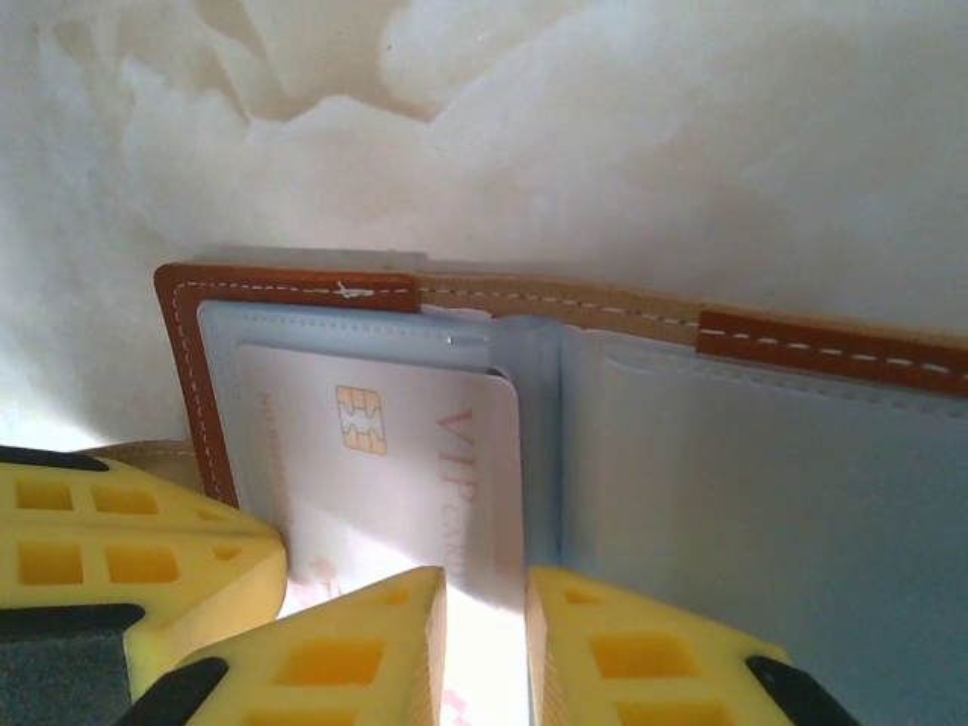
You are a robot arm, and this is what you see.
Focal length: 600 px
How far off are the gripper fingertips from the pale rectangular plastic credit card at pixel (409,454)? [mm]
Distance is 25 mm.

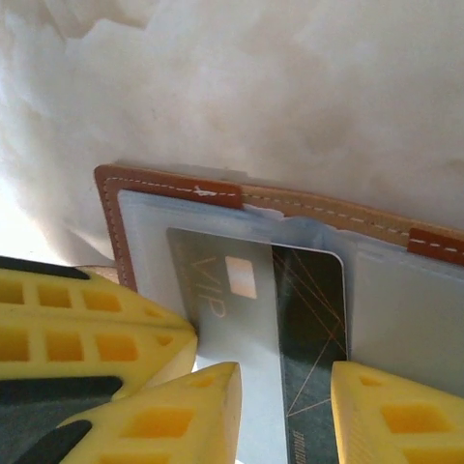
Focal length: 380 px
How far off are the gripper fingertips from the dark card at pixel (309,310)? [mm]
Distance is 19 mm.

